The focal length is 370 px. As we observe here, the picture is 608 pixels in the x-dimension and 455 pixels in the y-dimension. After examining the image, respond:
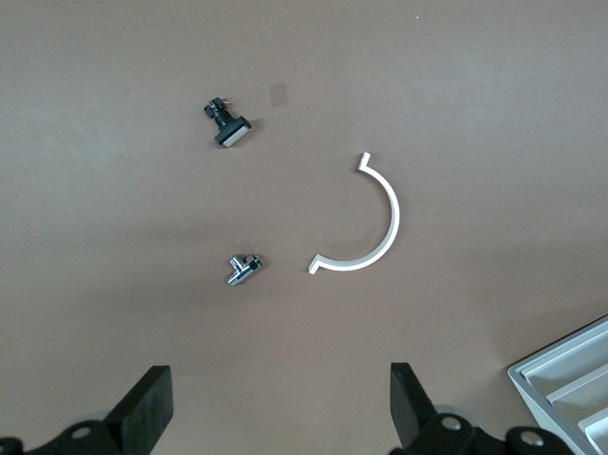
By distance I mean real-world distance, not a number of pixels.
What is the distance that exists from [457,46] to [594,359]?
1.678ft

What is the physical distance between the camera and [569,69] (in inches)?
20.14

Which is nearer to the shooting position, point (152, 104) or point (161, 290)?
point (152, 104)

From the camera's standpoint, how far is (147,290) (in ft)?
1.93

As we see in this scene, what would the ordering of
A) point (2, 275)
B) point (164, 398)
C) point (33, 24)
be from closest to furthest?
point (164, 398)
point (33, 24)
point (2, 275)

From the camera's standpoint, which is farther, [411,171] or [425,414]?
[411,171]

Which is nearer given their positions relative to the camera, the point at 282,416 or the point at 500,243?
the point at 500,243

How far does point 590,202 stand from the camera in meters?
0.54

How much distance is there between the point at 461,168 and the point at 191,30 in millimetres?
430

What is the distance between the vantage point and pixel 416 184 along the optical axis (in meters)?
0.55

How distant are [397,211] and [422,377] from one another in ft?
0.93

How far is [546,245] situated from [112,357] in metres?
0.71

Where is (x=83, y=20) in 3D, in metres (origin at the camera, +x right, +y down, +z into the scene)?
(-0.306, -0.288, 0.517)

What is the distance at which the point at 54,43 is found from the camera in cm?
52.3

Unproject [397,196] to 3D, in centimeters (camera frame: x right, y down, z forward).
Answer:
(13.9, -4.6, 55.0)

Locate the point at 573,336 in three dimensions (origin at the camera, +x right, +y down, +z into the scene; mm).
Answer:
(422, 172, 572)

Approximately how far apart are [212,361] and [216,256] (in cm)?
18.1

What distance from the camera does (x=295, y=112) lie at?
0.53 metres

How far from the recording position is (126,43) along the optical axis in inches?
20.50

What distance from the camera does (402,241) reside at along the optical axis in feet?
1.84

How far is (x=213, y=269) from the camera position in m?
0.58

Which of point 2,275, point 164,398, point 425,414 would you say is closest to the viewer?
point 425,414

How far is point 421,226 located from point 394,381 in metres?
0.44
